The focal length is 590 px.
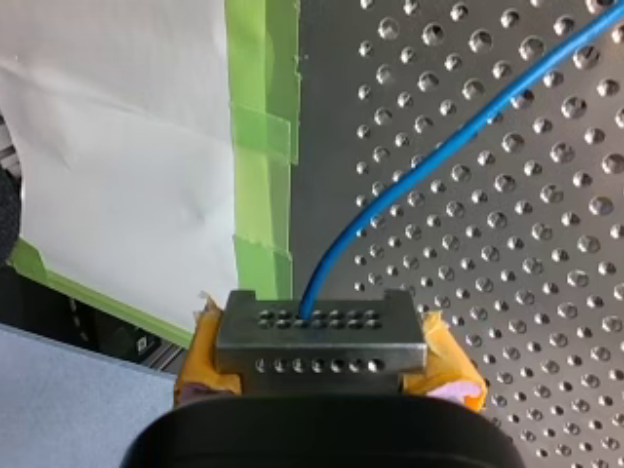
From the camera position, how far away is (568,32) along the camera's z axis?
0.221 metres

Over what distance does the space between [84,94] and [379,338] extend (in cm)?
35.1

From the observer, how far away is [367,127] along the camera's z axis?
0.287 metres

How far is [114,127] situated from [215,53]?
0.404ft

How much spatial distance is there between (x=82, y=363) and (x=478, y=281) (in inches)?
13.89

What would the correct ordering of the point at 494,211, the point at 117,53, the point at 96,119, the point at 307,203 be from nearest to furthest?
1. the point at 494,211
2. the point at 307,203
3. the point at 117,53
4. the point at 96,119

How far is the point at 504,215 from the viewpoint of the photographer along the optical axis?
0.276 m

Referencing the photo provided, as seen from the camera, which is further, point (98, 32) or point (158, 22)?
point (98, 32)

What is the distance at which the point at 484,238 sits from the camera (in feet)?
0.940

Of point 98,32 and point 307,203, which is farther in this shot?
point 98,32

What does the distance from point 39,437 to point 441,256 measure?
472 millimetres

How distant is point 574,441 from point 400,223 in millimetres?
159

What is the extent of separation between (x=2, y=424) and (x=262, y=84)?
48.5 cm

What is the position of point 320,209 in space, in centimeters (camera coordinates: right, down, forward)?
(0.5, -1.4, 33.1)

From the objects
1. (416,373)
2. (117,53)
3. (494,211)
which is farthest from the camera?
(117,53)

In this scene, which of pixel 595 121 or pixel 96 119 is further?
pixel 96 119

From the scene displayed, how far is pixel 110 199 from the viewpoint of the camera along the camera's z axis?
44.6 centimetres

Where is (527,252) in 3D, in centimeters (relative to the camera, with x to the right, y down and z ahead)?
(10.2, 0.9, 27.9)

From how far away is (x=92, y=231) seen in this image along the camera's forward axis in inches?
18.94

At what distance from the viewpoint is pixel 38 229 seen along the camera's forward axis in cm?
53.4

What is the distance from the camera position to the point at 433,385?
11.5 cm

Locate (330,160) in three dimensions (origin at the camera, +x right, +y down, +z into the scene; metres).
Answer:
(0.010, -0.038, 0.309)

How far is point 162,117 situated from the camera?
36.4 centimetres
